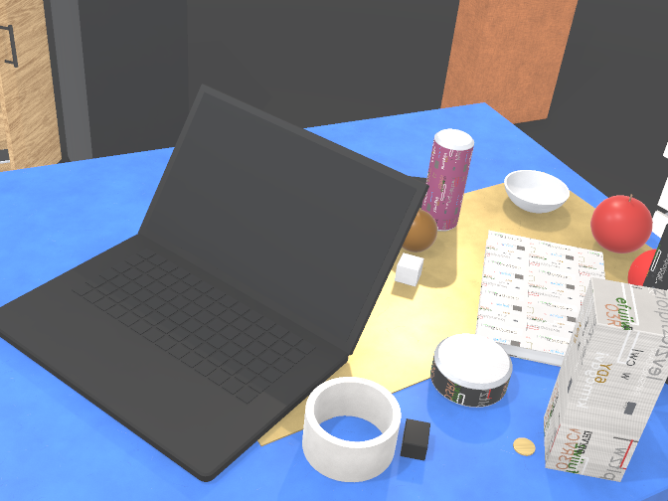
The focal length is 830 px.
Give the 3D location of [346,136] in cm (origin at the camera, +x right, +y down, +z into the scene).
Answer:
(2.0, -18.3, 133.5)

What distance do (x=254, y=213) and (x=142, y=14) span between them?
1369 millimetres

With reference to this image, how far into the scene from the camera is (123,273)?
0.98 m

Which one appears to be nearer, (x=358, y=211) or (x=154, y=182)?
(x=358, y=211)

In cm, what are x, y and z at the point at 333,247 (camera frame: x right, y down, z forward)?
(0.0, -0.4, 92.4)

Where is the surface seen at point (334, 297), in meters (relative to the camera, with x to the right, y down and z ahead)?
(0.001, 0.052, 0.917)

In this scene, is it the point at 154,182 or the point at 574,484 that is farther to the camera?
the point at 154,182

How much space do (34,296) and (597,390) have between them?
1.993 ft

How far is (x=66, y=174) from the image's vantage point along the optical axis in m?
1.17

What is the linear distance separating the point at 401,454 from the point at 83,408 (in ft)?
1.04

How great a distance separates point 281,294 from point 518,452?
0.31 m

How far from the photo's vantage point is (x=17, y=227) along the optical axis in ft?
3.48

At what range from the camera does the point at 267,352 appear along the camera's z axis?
0.89 metres

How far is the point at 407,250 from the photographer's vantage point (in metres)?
1.07

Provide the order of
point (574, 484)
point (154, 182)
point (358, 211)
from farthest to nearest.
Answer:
point (154, 182) → point (358, 211) → point (574, 484)

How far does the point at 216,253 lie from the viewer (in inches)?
39.13

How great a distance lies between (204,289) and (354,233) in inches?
7.56

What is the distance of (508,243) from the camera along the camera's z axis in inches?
43.14

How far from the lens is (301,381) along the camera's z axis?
0.86 m

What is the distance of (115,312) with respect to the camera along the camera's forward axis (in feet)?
3.03

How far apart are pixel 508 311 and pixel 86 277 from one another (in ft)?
1.62

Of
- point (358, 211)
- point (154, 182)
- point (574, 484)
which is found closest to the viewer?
point (574, 484)
